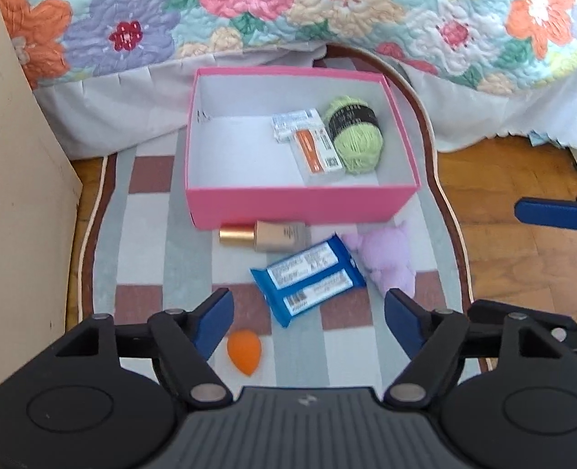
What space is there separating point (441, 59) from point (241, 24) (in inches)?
11.69

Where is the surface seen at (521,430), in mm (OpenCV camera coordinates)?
(41, 37, 43)

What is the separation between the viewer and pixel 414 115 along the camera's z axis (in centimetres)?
51.3

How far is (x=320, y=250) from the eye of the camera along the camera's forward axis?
0.439 meters

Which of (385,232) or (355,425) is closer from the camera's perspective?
(355,425)

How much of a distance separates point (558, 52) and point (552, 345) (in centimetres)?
54.6

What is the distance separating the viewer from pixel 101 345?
0.073 metres

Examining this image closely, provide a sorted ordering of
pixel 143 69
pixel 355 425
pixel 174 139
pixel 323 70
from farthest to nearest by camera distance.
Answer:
pixel 174 139
pixel 323 70
pixel 143 69
pixel 355 425

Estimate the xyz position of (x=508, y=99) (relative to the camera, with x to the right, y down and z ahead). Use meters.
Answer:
(0.366, -0.222, 0.447)

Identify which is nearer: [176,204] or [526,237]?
[176,204]

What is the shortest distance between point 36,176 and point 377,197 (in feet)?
1.356

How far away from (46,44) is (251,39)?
29.4 centimetres

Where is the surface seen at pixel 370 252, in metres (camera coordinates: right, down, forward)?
(0.106, 0.024, 0.433)

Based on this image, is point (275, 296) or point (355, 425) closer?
point (355, 425)

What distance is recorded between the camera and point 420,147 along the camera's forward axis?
0.541 metres

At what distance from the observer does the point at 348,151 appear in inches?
18.34

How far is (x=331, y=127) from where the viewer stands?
0.495 meters

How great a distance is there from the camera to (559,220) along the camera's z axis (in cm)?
16.0

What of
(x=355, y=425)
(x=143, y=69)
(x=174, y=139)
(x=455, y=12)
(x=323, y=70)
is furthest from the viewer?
(x=174, y=139)

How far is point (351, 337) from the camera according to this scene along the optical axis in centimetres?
41.0

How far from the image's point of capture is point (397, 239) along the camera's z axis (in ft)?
1.435

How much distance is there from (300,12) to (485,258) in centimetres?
47.4

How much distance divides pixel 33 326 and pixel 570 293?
856 millimetres
